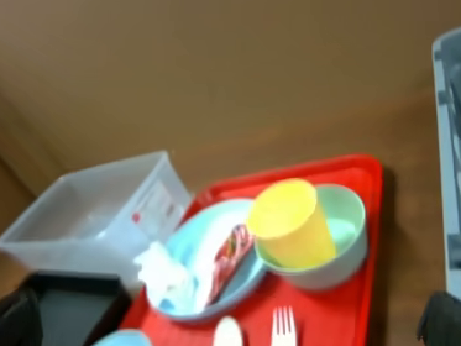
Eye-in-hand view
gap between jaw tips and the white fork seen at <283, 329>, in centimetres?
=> 31.3 cm
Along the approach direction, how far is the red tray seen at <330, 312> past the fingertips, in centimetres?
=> 21.1 cm
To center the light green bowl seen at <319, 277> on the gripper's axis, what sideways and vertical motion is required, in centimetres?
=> Right by 7.9 cm; down by 17.7 cm
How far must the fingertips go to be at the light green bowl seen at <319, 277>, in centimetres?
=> 29.3 cm
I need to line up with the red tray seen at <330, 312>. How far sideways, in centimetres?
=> Right by 9.1 cm
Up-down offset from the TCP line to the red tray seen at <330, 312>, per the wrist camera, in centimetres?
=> Down by 21.0 cm
